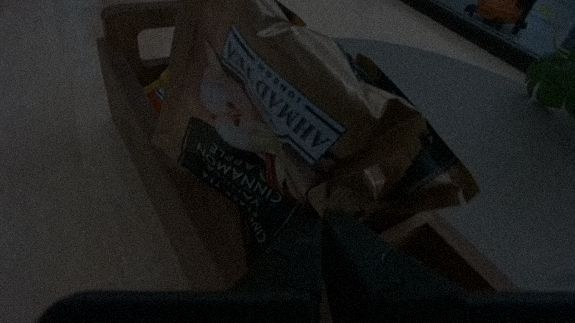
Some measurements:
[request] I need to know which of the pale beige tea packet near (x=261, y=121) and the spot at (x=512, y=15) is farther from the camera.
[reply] The spot at (x=512, y=15)
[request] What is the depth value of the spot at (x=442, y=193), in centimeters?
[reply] 10.4 centimetres
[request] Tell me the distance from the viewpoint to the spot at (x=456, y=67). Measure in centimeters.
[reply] 37.1 centimetres
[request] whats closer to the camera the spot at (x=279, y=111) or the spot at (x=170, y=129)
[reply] The spot at (x=279, y=111)
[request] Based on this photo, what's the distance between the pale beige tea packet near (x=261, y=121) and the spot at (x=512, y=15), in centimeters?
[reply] 387.9 centimetres
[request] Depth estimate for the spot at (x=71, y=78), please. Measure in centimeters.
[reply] 23.0 centimetres
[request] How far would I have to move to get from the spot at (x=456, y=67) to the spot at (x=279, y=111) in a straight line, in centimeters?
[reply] 33.2 centimetres
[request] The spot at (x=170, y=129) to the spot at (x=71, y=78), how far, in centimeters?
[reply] 14.5 centimetres
